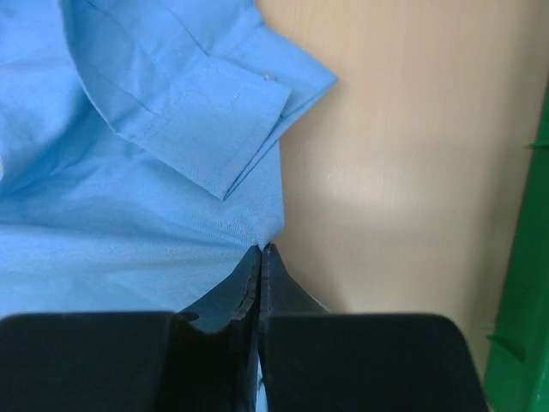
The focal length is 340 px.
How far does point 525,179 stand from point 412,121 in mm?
83

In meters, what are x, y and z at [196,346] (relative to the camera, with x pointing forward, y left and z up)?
(0.040, 0.010, -0.016)

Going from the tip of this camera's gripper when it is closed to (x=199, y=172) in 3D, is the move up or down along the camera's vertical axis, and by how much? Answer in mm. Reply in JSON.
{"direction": "up", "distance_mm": 38}

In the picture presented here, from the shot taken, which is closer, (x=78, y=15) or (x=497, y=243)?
(x=78, y=15)

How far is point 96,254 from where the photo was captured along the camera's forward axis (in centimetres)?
19.0

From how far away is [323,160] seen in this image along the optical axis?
0.220 m

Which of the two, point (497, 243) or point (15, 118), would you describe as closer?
point (15, 118)

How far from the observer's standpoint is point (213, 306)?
0.081 m

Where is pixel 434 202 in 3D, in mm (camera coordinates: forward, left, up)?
(220, -103, 4)

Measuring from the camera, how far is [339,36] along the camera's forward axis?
213 millimetres

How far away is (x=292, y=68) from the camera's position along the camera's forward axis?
0.194 meters

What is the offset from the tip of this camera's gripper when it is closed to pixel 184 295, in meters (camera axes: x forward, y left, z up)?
(0.045, 0.048, -0.031)

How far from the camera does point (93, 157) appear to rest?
195 millimetres

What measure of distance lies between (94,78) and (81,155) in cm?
4.5

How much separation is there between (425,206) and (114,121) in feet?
0.632

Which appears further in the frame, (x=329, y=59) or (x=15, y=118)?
(x=329, y=59)

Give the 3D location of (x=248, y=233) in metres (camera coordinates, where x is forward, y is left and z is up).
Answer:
(0.174, 0.014, -0.012)

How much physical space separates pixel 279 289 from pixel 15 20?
215 mm

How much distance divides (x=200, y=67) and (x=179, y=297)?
0.429ft

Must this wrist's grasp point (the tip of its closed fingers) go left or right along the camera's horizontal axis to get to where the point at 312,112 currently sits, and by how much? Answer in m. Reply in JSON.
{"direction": "right", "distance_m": 0.029}

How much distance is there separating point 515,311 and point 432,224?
0.068m

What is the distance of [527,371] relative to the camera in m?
0.175

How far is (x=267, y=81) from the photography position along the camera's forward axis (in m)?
0.185

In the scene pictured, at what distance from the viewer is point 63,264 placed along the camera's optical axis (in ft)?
0.631

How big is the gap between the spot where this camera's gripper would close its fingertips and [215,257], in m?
0.049
